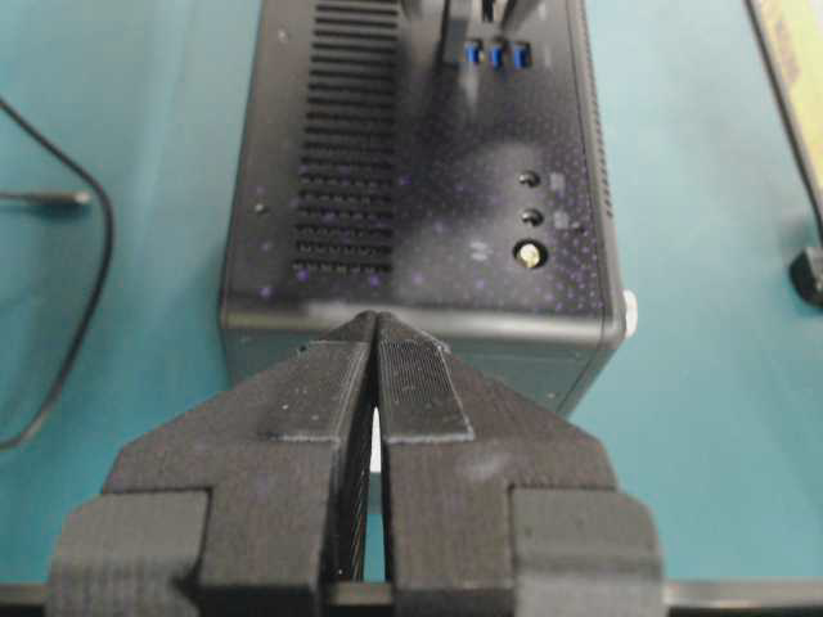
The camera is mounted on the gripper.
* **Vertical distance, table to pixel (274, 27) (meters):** 0.198
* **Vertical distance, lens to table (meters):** 0.401
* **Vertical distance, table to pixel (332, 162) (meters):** 0.196
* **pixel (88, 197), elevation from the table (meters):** 0.000
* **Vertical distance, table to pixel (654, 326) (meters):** 0.000
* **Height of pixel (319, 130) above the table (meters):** 0.196
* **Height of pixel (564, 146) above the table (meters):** 0.198
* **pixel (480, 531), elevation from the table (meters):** 0.338
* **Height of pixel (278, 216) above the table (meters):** 0.196
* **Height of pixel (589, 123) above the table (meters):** 0.199
